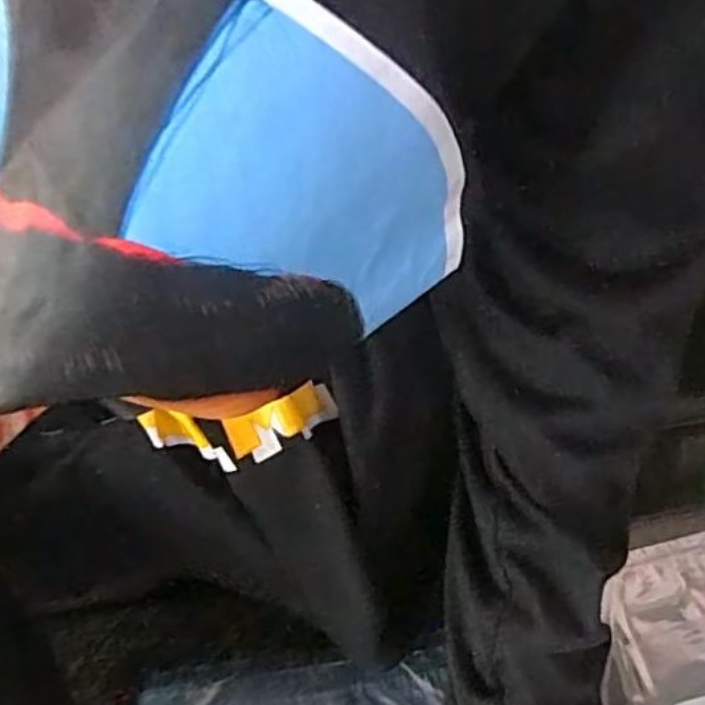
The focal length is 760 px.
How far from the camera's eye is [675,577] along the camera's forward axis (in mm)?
416

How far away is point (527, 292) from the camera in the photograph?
10.74 inches

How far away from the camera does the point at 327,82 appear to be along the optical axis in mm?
123

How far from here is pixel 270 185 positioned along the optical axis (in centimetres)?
13.2

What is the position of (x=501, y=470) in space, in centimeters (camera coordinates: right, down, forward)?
(6.0, 4.7, 28.5)

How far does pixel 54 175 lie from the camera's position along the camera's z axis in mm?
128

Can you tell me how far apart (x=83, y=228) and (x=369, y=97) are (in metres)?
0.05

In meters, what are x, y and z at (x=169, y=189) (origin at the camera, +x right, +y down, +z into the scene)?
(-0.026, -0.023, 0.127)

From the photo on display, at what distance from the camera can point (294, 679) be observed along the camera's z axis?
40.3 cm

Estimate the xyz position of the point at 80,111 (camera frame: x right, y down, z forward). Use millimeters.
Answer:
(-37, -33, 123)

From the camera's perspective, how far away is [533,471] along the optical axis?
28.2cm

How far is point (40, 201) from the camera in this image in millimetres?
130

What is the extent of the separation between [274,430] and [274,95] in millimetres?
169

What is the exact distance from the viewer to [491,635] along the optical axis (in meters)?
0.29
